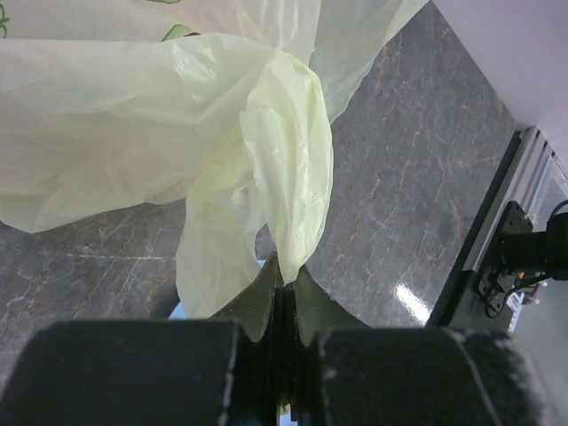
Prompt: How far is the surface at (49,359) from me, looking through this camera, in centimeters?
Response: 3.3 centimeters.

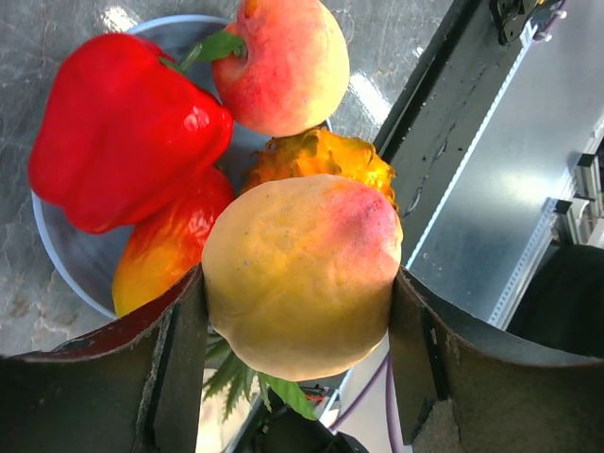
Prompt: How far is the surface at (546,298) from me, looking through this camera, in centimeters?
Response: 81.2 centimeters.

